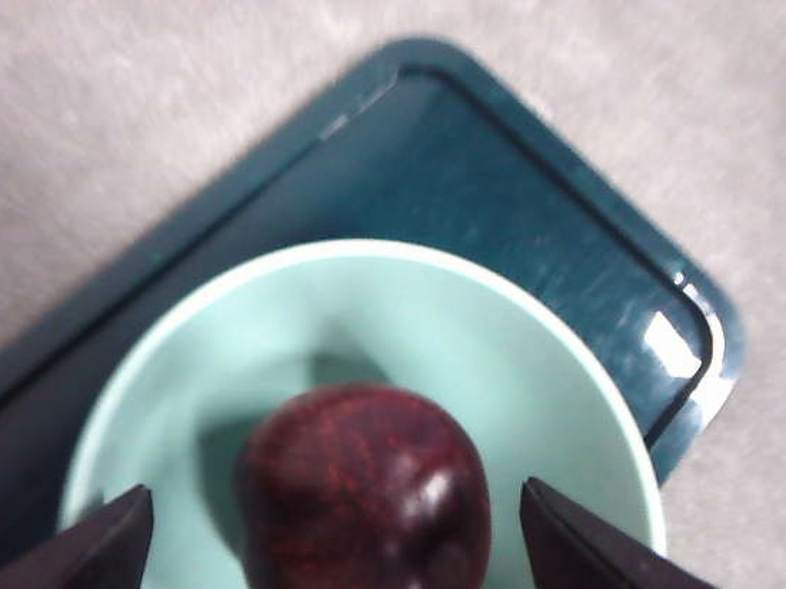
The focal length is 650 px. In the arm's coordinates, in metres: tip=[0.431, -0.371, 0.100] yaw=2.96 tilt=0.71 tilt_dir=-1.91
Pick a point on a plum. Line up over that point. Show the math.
Plum: pixel (366, 519)
Where the gripper would land: (344, 500)
Offset right in the image ~ 0.004 m
Offset up in the image ~ -0.003 m
Image right, in the arm's axes = (cos(yaw), sin(yaw)) = (cos(2.96), sin(2.96)) = (-0.984, 0.181)
Image up, in the arm's axes = (-sin(yaw), cos(yaw)) = (-0.181, -0.984)
Move = offset right * image right + offset up * image up = 0.004 * (-0.984, 0.181) + (-0.003) * (-0.181, -0.984) = (-0.003, 0.004) m
Target = tip + move = (0.431, -0.371) + (-0.003, 0.004) = (0.428, -0.367) m
Length of the move = sqrt((-0.003)**2 + 0.004**2) = 0.005 m
Lined up to begin with (within 0.02 m)? 0.005 < 0.02, so yes
